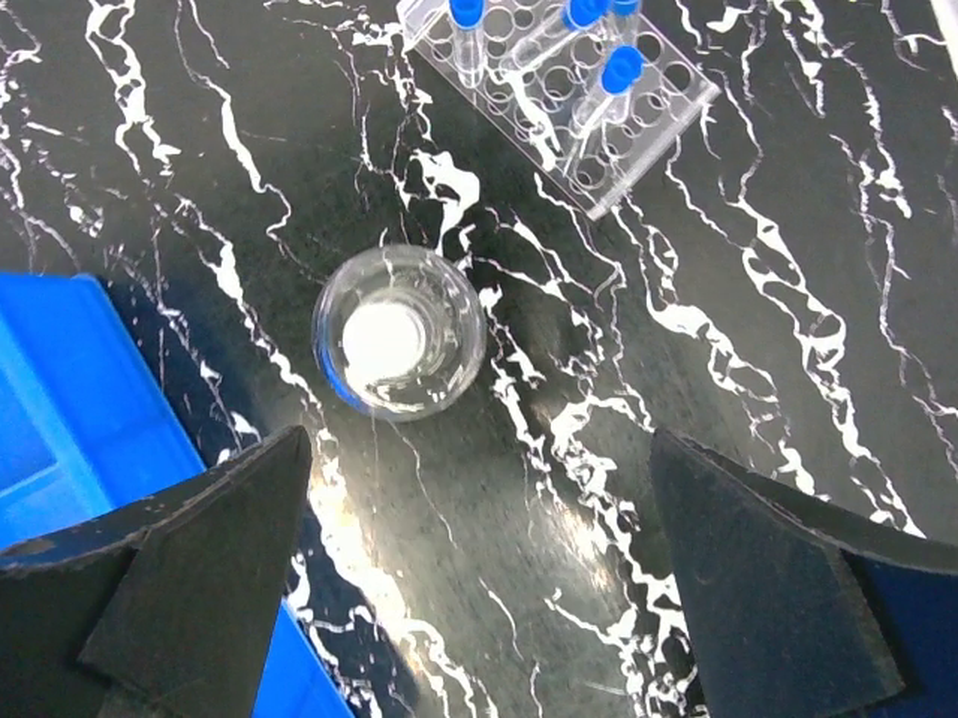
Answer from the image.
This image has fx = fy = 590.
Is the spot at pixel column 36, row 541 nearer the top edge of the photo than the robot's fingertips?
no

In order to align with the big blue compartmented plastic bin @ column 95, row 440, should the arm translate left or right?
left

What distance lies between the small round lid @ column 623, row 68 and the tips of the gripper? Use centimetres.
15.0

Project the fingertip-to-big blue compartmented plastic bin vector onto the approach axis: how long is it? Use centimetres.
5.3

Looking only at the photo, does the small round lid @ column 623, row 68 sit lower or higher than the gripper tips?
higher

